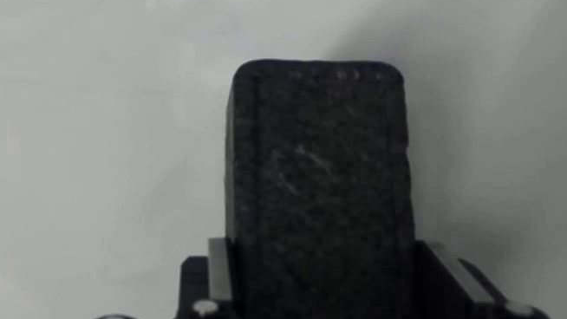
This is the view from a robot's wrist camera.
<question>Which of the surface at (20, 82) and the surface at (244, 173) is at the greater distance from the camera?</question>
<answer>the surface at (20, 82)</answer>
<question>What distance separates the black eraser at (323, 168) from the camera?</question>
<answer>16.5 cm</answer>
<question>The surface at (201, 141) farther than the surface at (258, 159) by?</question>
<answer>6.4 cm</answer>
<question>Tell me the distance from the camera to the surface at (109, 181).</question>
<answer>21.7 cm</answer>
<question>Guess how far the surface at (114, 183) is from the lens.</question>
<answer>21.6 cm</answer>
